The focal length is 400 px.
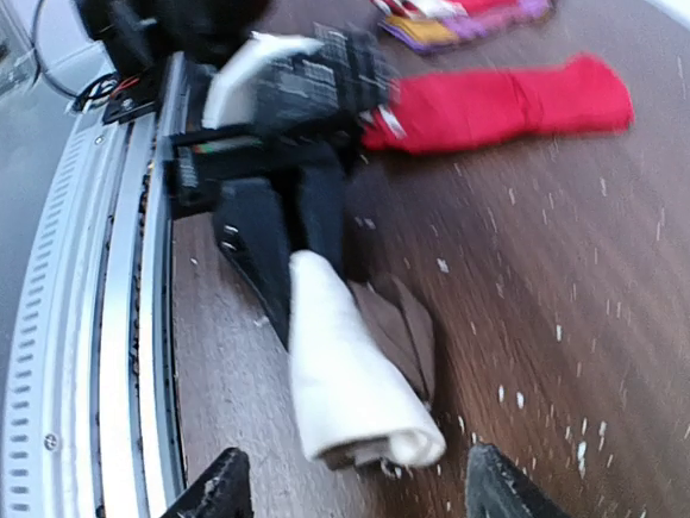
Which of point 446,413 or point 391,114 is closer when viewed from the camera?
point 446,413

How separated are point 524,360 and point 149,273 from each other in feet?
0.73

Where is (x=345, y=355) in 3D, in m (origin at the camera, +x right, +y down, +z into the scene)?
(0.000, 0.035, 0.145)

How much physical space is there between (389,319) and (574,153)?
0.19m

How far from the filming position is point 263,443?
0.17m

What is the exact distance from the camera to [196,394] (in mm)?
191

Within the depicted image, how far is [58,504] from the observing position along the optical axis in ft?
0.51

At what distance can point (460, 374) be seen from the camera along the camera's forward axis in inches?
7.10

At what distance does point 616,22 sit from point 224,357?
0.56 m

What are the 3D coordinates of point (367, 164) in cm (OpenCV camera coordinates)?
(1.5, -6.2, 26.4)

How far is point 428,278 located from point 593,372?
0.328ft

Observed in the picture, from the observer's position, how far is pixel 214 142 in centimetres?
16.4

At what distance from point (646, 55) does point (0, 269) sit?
2.215ft

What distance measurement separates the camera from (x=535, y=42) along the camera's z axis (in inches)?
13.37

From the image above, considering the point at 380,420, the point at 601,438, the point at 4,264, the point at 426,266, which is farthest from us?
the point at 4,264

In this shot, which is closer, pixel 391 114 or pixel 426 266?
pixel 426 266

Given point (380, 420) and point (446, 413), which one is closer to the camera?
point (380, 420)

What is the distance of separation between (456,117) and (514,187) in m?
0.06

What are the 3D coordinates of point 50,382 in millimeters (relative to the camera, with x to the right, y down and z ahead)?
(-184, 78, 199)

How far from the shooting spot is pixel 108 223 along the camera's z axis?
26.9 cm

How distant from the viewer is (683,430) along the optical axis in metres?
0.14

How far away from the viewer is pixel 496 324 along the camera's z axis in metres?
0.19

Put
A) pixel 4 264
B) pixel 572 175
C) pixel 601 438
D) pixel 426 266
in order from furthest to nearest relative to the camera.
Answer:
pixel 4 264 > pixel 572 175 > pixel 426 266 > pixel 601 438
